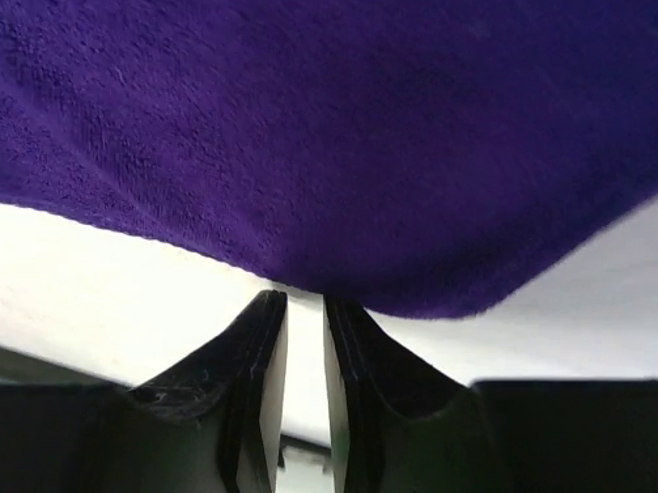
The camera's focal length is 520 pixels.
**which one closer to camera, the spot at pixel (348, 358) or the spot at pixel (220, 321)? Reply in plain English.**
Of the spot at pixel (348, 358) and the spot at pixel (220, 321), the one in front from the camera's view is the spot at pixel (348, 358).

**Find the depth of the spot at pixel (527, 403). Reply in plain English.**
The depth of the spot at pixel (527, 403) is 3.3 centimeters.

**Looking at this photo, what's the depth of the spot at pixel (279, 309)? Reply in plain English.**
In camera coordinates, the spot at pixel (279, 309) has a depth of 12.7 centimeters.

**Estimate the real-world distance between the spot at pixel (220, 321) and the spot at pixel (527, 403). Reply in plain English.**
The distance of the spot at pixel (220, 321) from the spot at pixel (527, 403) is about 16.3 centimeters.

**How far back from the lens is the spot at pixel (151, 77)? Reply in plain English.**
The distance between the camera and the spot at pixel (151, 77) comes out to 8.8 centimeters.

